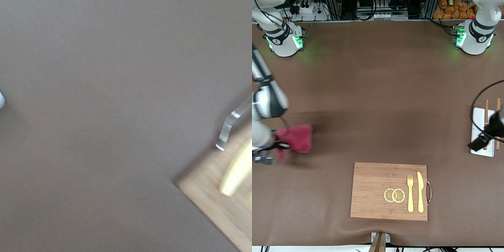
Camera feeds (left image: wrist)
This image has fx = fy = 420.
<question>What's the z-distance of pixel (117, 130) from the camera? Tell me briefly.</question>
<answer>18.6 inches.</answer>
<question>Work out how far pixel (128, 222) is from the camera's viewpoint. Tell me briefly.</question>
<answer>Estimated at 19.3 inches.</answer>
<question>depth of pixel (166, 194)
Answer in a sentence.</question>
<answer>It's roughly 19.3 inches from the lens.</answer>
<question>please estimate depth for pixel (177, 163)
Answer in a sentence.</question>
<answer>It's roughly 19.1 inches from the lens.</answer>
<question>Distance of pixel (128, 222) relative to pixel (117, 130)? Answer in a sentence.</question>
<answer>My estimate is 4.4 inches.</answer>
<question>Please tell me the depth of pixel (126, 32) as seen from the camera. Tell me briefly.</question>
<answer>Roughly 18.0 inches from the viewpoint.</answer>
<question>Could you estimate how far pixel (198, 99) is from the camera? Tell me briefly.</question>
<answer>About 18.8 inches from the camera.</answer>
